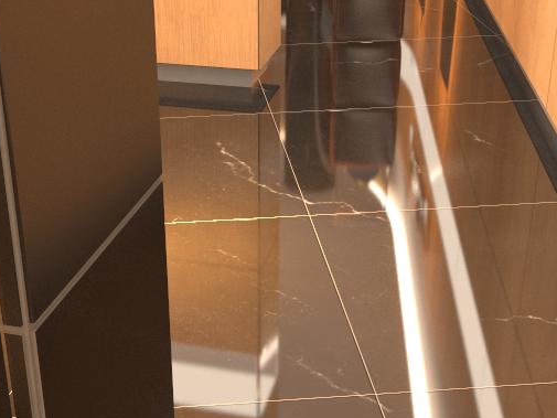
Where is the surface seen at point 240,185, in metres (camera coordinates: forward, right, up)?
(3.54, -0.14, 0.08)

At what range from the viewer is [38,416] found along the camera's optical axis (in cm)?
103

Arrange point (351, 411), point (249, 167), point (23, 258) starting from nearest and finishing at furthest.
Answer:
1. point (23, 258)
2. point (351, 411)
3. point (249, 167)

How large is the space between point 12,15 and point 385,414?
1706 mm

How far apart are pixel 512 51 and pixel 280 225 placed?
2.25 meters

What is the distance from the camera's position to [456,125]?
13.4 ft

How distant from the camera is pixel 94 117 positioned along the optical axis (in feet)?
3.54

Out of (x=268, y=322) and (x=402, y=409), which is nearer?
(x=402, y=409)

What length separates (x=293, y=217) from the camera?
10.9 ft

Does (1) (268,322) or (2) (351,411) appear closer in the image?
(2) (351,411)

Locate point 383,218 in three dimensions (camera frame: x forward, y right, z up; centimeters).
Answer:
(331, 35, -3)

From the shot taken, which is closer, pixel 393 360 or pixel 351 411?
pixel 351 411

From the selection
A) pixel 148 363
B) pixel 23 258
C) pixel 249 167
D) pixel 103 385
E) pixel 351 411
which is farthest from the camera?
pixel 249 167

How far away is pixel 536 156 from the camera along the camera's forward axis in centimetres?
380

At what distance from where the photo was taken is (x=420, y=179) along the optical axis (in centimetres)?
360

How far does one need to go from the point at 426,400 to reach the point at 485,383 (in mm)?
176

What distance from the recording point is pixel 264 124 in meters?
4.09

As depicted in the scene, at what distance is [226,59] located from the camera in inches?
174

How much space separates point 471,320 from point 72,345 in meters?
1.83

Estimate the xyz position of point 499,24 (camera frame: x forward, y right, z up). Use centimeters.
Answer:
(539, 119, 100)

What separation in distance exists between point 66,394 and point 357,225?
2234mm

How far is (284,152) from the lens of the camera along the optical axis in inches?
150

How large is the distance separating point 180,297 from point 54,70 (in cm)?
191
